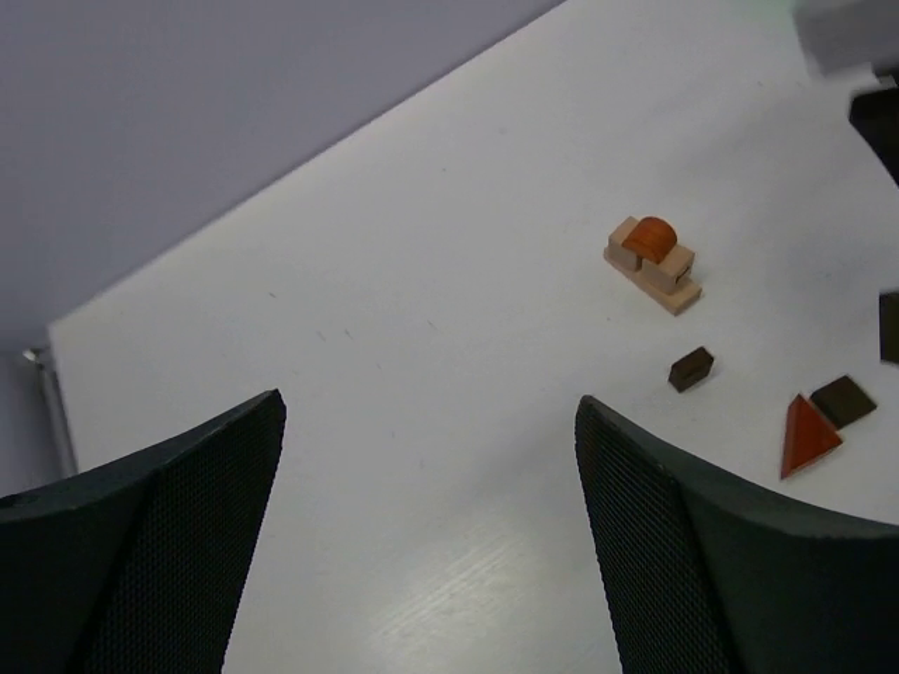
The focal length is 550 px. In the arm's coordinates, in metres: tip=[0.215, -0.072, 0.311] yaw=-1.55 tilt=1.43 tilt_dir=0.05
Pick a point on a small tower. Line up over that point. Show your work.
Small tower: pixel (652, 260)
Where the gripper would land: (540, 575)
Error right in the image ≈ 0.115 m
Error up in the image ≈ 0.231 m
Image right, in the arm's axes = (cos(yaw), sin(yaw)) = (cos(-1.55), sin(-1.55)) = (0.021, -1.000)
Image up, in the arm's axes = (-sin(yaw), cos(yaw)) = (1.000, 0.021)
Move = error right × image right + error up × image up = 0.115 × (0.021, -1.000) + 0.231 × (1.000, 0.021) = (0.233, -0.110) m
New position = tip + move = (0.215, -0.072) + (0.233, -0.110) = (0.448, -0.182) m
Distance to move = √(0.233² + (-0.110)²) = 0.258 m
Lined up already (within 0.02 m)? 0.258 ≥ 0.02, so no
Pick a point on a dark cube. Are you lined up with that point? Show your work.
Dark cube: pixel (690, 369)
Where the gripper would land: (540, 575)
Error right in the image ≈ 0.129 m
Error up in the image ≈ 0.140 m
Image right, in the arm's axes = (cos(yaw), sin(yaw)) = (cos(-1.55), sin(-1.55)) = (0.021, -1.000)
Image up, in the arm's axes = (-sin(yaw), cos(yaw)) = (1.000, 0.021)
Move = error right × image right + error up × image up = 0.129 × (0.021, -1.000) + 0.140 × (1.000, 0.021) = (0.143, -0.126) m
New position = tip + move = (0.215, -0.072) + (0.143, -0.126) = (0.358, -0.198) m
Distance to move = √(0.143² + (-0.126)²) = 0.191 m
Lined up (within 0.02 m)? 0.191 ≥ 0.02, so no
